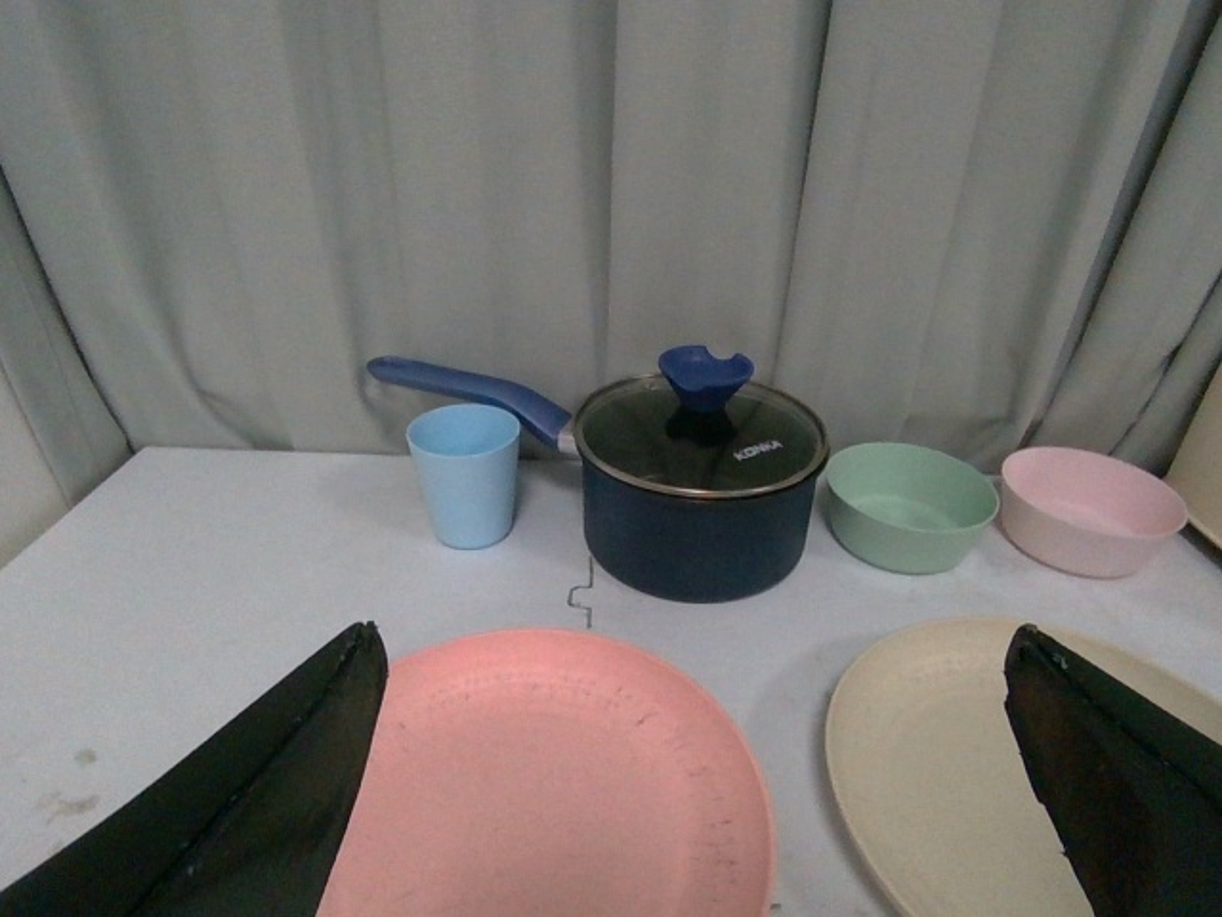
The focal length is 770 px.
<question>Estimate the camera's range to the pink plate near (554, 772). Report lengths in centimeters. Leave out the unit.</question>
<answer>38.3</answer>
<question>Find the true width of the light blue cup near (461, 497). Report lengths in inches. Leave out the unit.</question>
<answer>2.6</answer>
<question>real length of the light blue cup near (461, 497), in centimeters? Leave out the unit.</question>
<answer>10.3</answer>
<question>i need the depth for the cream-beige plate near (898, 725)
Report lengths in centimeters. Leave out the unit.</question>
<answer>40.6</answer>
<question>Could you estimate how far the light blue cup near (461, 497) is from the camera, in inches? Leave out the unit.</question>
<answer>20.3</answer>
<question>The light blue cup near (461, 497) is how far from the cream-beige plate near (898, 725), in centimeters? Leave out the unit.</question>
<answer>30.1</answer>
